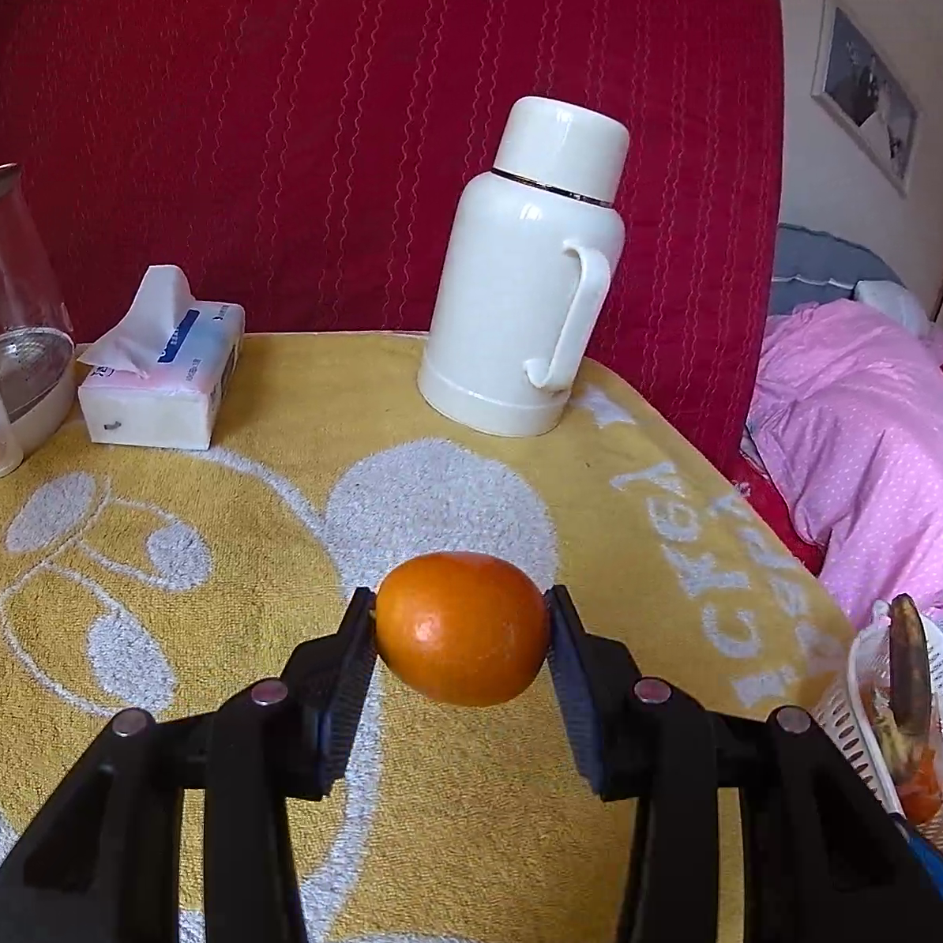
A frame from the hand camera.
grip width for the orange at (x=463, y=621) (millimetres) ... 38
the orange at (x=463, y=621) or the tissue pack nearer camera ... orange
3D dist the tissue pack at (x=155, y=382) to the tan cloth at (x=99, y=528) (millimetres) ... 93
